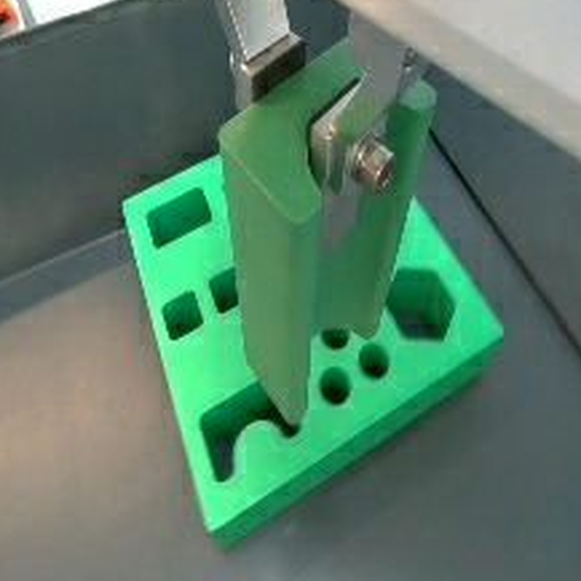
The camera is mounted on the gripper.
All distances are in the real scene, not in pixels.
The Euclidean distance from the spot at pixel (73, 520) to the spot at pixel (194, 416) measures 11.6 cm.
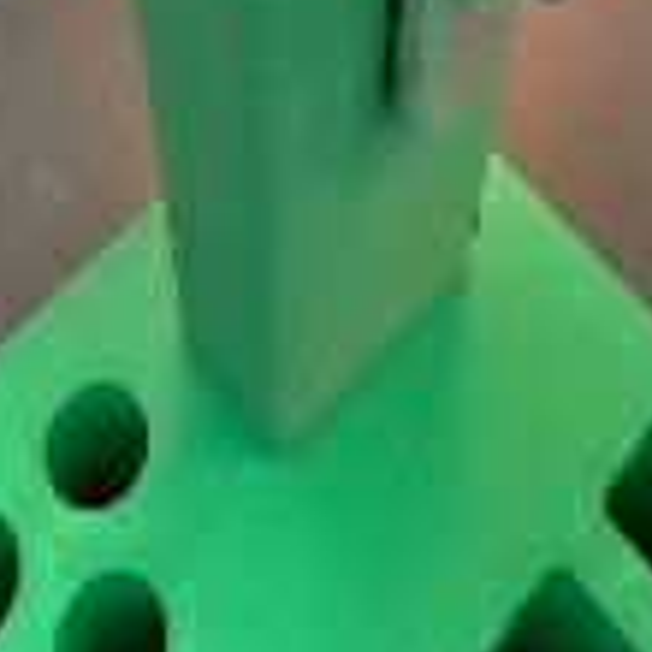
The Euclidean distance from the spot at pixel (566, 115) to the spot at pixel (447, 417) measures 12.3 cm.
